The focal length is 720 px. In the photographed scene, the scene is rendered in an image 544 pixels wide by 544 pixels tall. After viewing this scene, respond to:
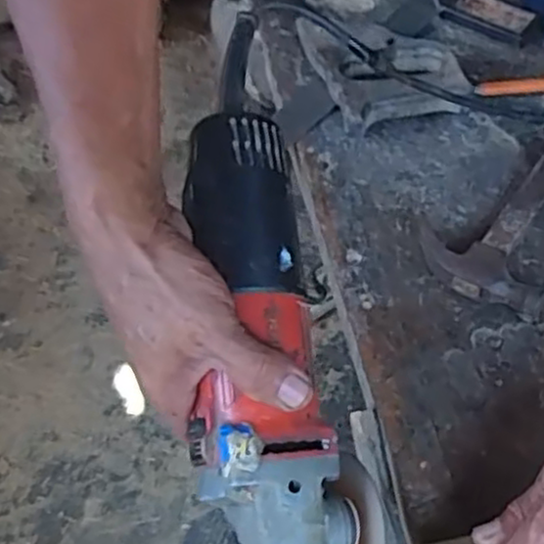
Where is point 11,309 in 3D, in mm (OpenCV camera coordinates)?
(-394, 67, 1170)

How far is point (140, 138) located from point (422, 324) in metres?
0.234

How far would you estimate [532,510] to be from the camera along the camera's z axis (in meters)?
0.343

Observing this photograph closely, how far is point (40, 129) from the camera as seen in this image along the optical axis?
1366mm

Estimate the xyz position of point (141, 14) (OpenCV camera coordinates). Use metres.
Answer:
(-0.056, -0.112, 0.355)

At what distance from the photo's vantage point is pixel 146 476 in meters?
0.956

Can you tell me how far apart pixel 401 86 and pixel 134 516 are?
62.8 cm

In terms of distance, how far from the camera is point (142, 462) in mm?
972

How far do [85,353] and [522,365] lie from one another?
770 millimetres

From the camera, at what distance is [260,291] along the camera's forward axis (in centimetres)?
36.6

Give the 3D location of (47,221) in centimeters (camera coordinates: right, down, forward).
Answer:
(-36.3, -7.2, 127.3)

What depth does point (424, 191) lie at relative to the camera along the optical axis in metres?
0.577

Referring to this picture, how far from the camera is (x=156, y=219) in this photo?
1.167ft

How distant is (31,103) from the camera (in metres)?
1.374

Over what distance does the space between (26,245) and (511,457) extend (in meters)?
0.999

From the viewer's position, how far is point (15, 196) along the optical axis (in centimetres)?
131.7
